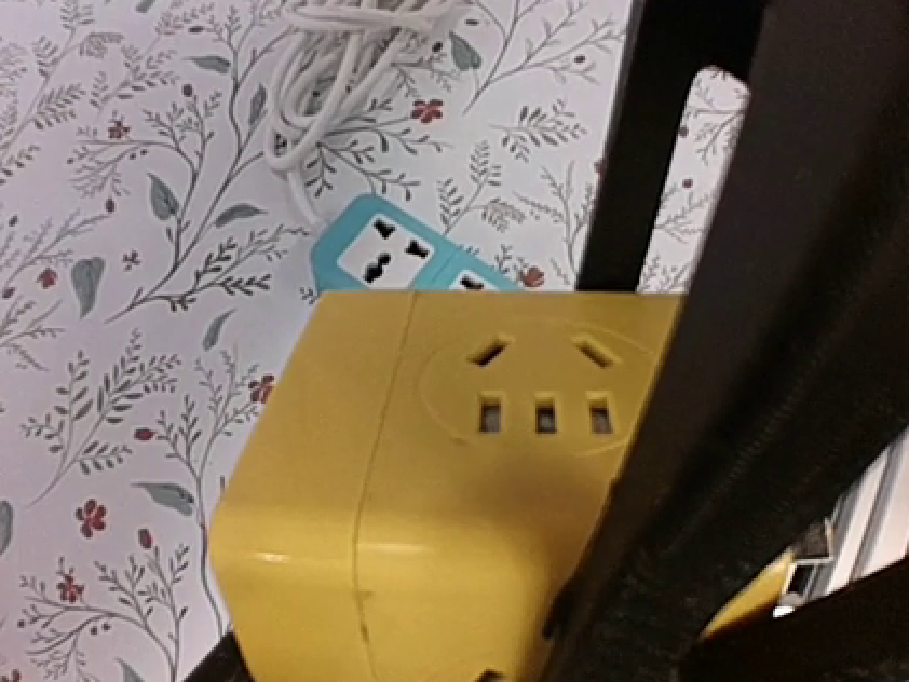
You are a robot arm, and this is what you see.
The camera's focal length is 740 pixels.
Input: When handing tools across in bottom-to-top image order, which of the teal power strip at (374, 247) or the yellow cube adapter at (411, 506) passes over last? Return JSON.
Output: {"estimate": "the teal power strip"}
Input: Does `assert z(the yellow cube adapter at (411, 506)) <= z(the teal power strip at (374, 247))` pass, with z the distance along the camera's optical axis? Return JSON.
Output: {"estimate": "yes"}
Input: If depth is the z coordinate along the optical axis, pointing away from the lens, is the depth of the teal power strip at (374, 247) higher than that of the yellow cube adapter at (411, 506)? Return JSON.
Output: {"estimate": "yes"}
